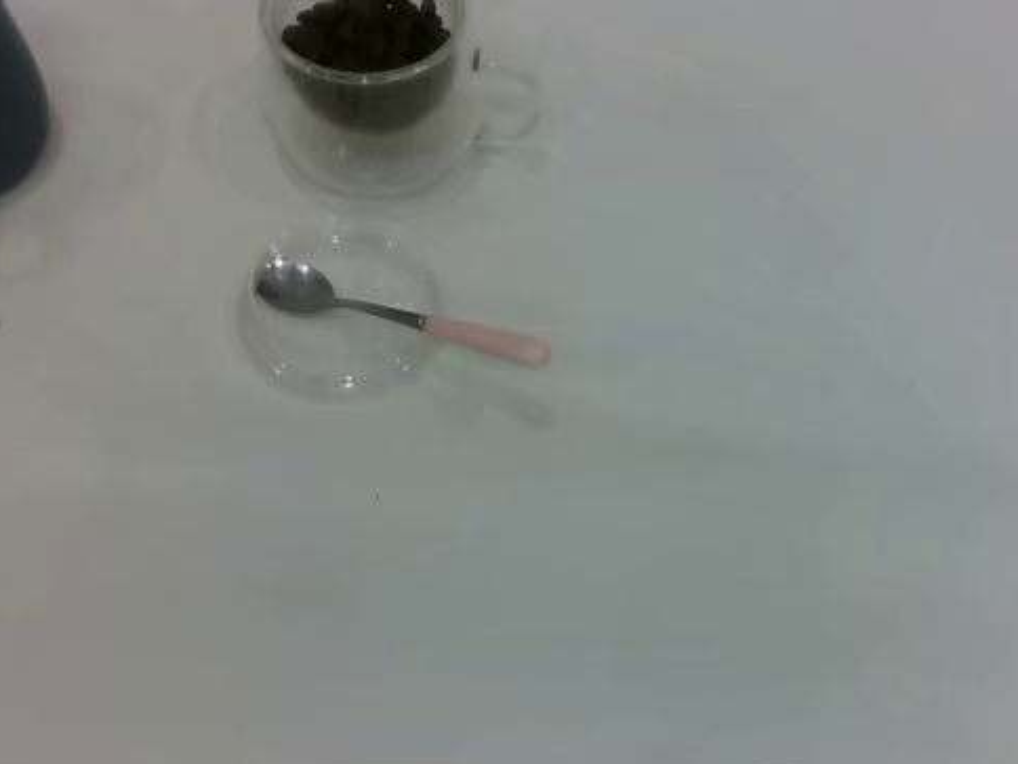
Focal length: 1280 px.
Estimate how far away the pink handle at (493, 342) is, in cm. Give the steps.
Real size ≈ 5.6 cm
Edges: (425, 325), (550, 356)
Apparent size = √((550 - 425)² + (356 - 325)²) = 129 px
Distance = focal length × real size / apparent size = 1280 × 5.6 / 129 = 55.6 cm
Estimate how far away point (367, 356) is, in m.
0.550
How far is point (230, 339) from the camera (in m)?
0.550
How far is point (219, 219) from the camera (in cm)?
58.1
